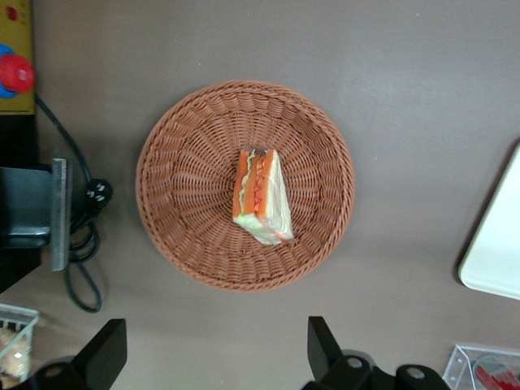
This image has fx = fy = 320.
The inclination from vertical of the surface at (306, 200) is 85 degrees.
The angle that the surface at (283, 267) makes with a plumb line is 34 degrees.
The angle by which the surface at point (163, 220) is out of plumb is 29 degrees.
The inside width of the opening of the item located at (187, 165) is 0.273 m.
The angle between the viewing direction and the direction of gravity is 15 degrees.
